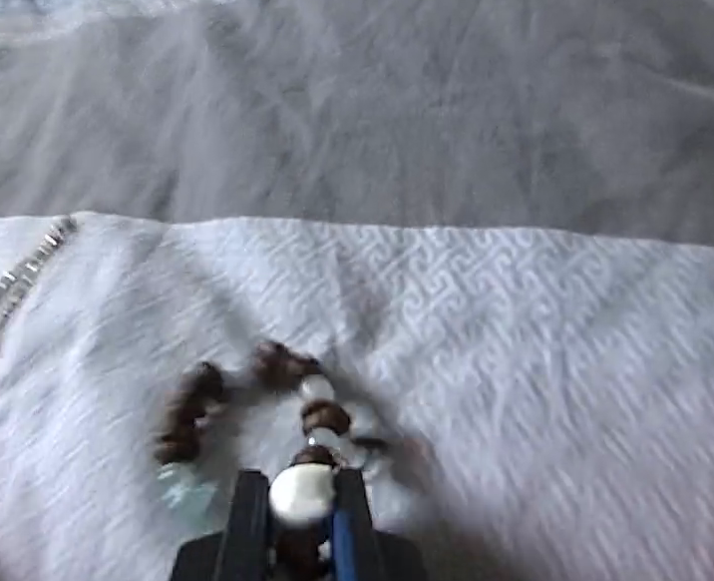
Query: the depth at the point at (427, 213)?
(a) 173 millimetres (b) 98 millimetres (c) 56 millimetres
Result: (a) 173 millimetres
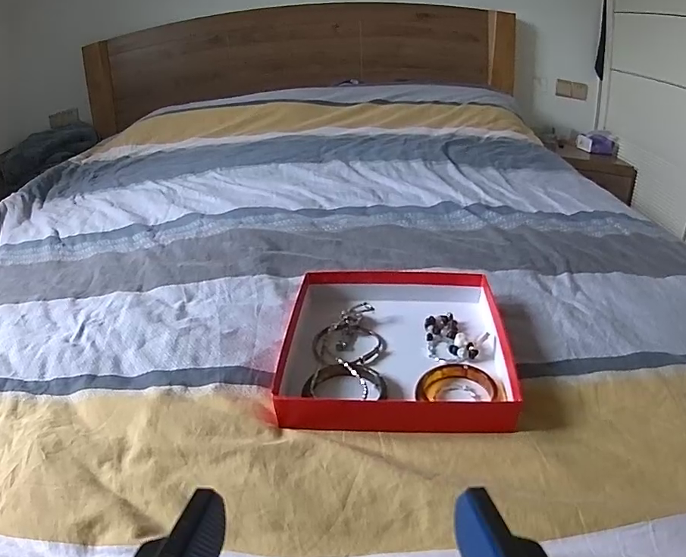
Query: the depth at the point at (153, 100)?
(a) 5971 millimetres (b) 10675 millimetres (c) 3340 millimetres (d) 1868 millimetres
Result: (d) 1868 millimetres
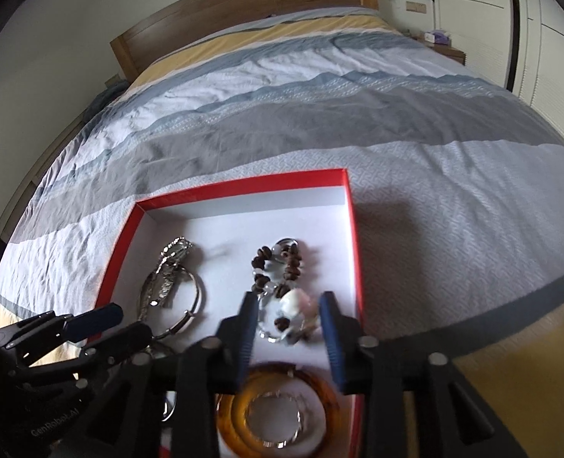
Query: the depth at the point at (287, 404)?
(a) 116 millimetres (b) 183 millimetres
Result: (a) 116 millimetres
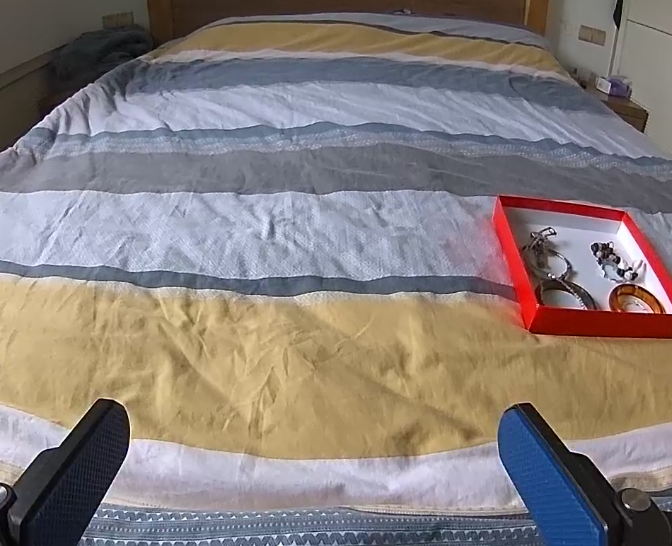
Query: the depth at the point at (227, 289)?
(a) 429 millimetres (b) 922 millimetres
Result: (a) 429 millimetres
